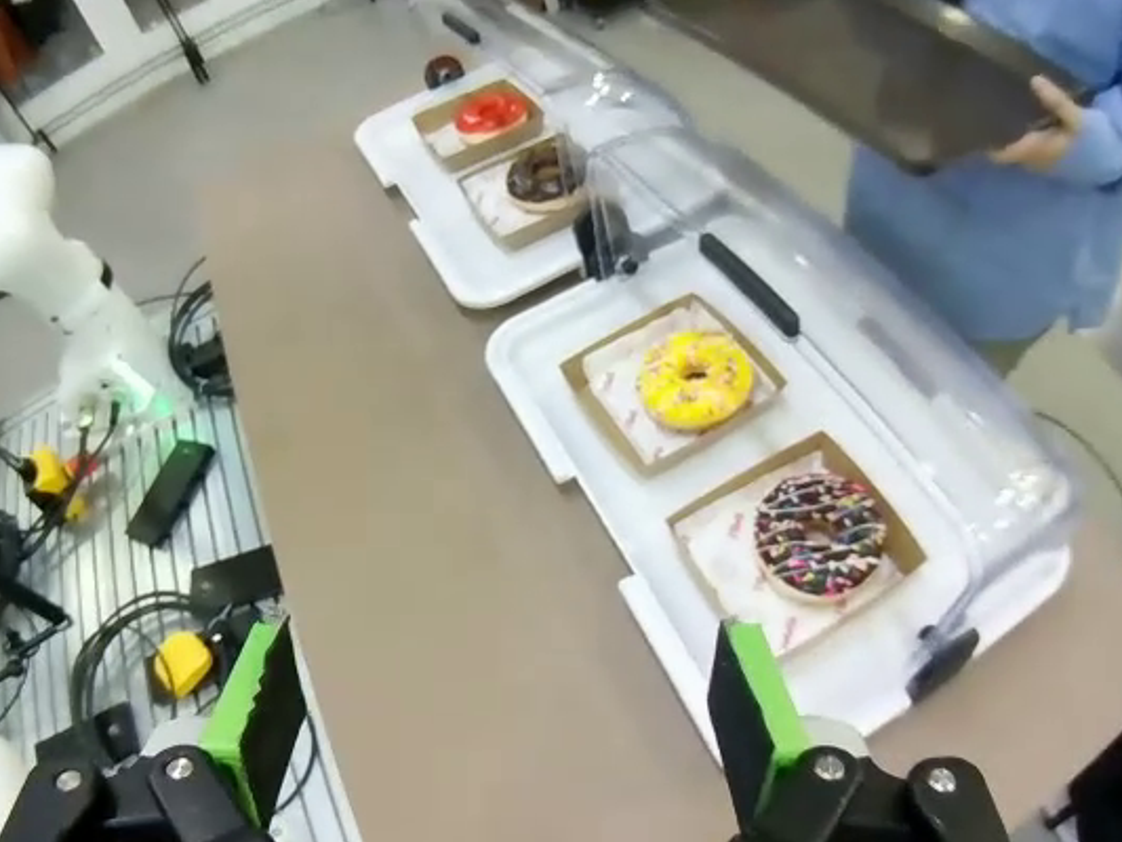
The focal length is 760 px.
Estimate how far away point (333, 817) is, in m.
0.632
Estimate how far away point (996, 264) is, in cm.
57.8
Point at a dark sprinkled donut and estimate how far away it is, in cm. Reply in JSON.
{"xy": [819, 529], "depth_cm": 48.2}
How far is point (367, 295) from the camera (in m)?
0.807
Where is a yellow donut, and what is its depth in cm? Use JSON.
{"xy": [699, 371], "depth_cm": 61.0}
